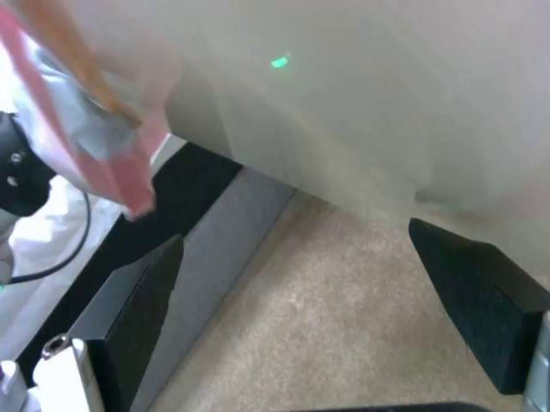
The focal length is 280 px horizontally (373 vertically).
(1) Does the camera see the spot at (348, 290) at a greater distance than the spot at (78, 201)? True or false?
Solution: True.
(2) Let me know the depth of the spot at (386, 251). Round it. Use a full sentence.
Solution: The spot at (386, 251) sits 60 cm from the camera.
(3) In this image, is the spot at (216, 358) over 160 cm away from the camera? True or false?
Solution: False.
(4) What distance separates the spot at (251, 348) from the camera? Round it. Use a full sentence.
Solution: The spot at (251, 348) lies at roughly 66 cm from the camera.
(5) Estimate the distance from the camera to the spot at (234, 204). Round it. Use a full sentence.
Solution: Looking through the camera, the spot at (234, 204) is about 71 cm away.
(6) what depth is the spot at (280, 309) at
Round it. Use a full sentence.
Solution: Seen from the camera, the spot at (280, 309) lies at a depth of 67 cm.
